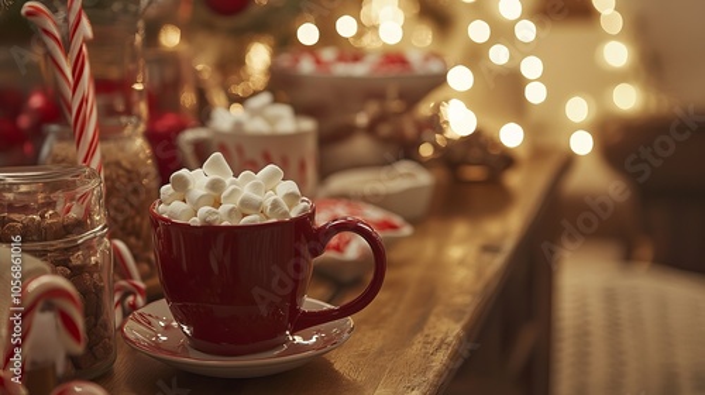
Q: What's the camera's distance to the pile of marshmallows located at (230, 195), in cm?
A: 88.0 centimeters.
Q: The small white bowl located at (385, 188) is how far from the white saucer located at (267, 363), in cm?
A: Roughly 40.2 centimeters.
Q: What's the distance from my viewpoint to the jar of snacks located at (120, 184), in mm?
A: Close to 1047 millimeters.
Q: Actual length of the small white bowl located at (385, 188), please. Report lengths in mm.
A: It measures roughly 92 millimeters.
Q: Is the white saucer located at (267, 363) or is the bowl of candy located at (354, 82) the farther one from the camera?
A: That's the bowl of candy.
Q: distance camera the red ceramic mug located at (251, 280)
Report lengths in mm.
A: Maybe 875 millimeters.
